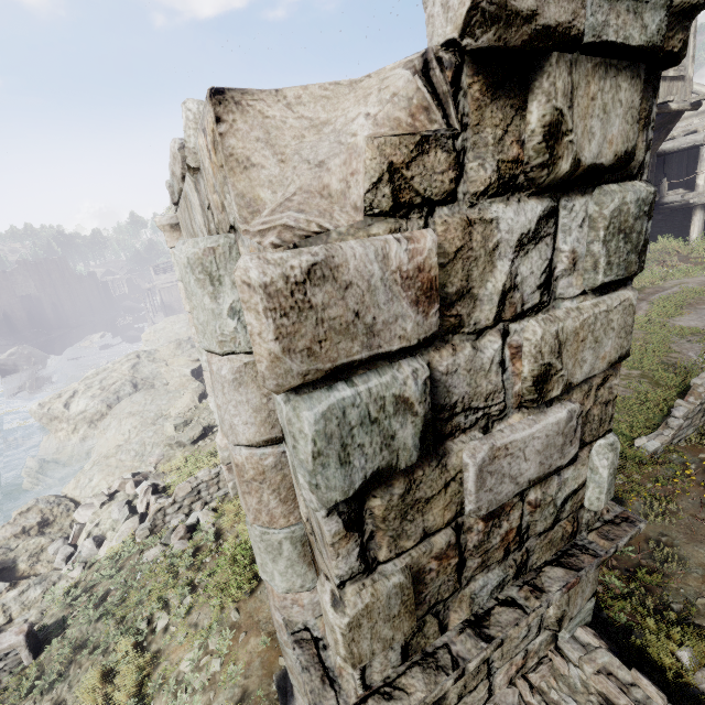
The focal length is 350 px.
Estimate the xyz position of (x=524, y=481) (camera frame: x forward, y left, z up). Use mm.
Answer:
(2355, -1152, -865)

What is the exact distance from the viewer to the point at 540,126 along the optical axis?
1672mm

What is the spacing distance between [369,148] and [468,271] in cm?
76

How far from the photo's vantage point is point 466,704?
2914 mm

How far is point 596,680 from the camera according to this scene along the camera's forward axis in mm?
3141

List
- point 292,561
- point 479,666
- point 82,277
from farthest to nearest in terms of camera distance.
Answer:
point 82,277 → point 479,666 → point 292,561

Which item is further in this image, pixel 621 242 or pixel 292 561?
pixel 292 561

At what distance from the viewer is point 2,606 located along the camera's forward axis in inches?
297

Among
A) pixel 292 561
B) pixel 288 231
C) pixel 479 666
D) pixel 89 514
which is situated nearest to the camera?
pixel 288 231

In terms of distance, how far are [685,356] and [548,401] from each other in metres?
7.07

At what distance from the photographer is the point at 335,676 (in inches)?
92.4

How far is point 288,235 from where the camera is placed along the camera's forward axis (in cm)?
134

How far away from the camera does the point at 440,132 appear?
1505mm

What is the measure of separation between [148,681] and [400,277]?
279 inches

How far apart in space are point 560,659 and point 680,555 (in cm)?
253

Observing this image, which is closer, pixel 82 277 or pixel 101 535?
pixel 101 535

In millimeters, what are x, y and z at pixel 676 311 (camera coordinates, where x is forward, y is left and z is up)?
(9633, -8865, 1129)

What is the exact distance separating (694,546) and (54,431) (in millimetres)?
22014

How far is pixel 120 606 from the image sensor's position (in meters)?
6.37

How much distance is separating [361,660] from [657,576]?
14.5 ft

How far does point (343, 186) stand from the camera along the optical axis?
144 cm

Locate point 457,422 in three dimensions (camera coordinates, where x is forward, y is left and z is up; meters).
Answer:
(2.01, -0.60, -0.40)
